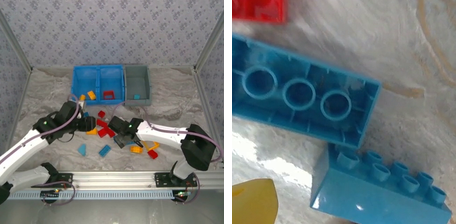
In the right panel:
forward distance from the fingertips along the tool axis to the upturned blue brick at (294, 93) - 3.5 centimeters.
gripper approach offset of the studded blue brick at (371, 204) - 1.5 centimeters.
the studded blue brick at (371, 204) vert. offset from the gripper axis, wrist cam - Down by 2.5 centimeters.
